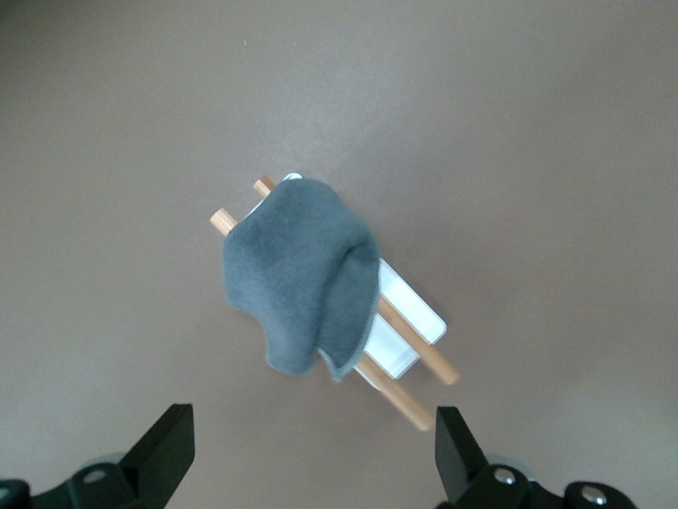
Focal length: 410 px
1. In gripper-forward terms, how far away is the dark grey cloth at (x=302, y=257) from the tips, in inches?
The dark grey cloth at (x=302, y=257): 5.6 in.
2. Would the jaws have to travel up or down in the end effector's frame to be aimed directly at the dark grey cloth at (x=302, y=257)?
For pointing at the dark grey cloth at (x=302, y=257), the required vertical shift in the gripper's own frame is up.
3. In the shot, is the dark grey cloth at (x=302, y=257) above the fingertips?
Yes.
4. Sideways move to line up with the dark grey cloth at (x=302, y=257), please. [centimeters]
Roughly 1.9 cm to the left for the dark grey cloth at (x=302, y=257).
